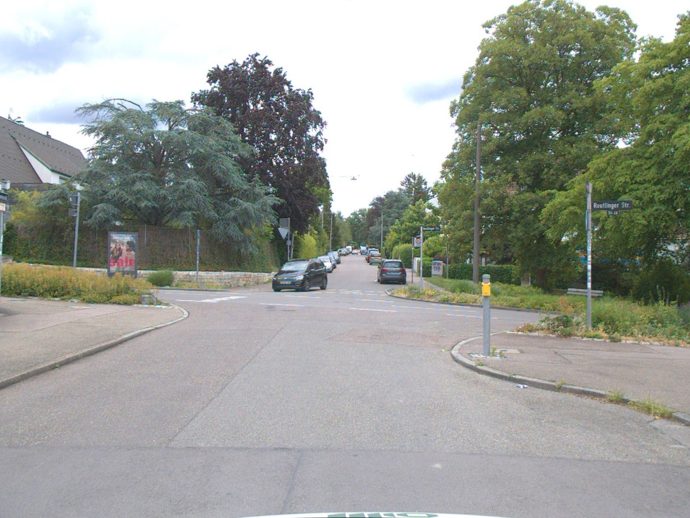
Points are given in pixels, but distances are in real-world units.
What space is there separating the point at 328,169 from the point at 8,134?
83.6 feet

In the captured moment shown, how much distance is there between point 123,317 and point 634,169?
21.2 meters

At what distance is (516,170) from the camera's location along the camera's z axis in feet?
129

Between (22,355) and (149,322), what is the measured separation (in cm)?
568

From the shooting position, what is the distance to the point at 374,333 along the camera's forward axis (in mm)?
13951

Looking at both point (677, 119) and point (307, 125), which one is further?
point (307, 125)

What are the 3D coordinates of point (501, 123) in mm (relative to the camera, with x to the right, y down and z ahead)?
(8966, -7396, 39905)

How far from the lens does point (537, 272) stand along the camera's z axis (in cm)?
4266

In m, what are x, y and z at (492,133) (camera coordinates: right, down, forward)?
(8.41, -6.83, 39.72)

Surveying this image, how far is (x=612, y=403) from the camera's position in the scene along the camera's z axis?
24.9 ft

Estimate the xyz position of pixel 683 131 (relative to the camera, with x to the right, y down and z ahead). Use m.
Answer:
(12.67, -4.57, 26.01)

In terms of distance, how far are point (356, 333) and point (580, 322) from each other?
551 centimetres

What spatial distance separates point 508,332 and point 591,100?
27.9 metres

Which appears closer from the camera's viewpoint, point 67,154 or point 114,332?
point 114,332

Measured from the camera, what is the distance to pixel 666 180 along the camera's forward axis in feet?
88.5

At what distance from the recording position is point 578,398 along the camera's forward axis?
7851 millimetres

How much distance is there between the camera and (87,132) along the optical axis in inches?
1451

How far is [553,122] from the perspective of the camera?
40.1 metres

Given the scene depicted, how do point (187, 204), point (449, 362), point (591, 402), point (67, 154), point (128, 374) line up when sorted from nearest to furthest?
point (591, 402) < point (128, 374) < point (449, 362) < point (187, 204) < point (67, 154)

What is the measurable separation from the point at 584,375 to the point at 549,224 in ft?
96.6

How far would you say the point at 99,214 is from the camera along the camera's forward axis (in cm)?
3612

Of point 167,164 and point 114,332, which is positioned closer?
point 114,332

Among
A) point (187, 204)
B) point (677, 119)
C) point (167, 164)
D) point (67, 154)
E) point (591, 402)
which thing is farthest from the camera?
point (67, 154)
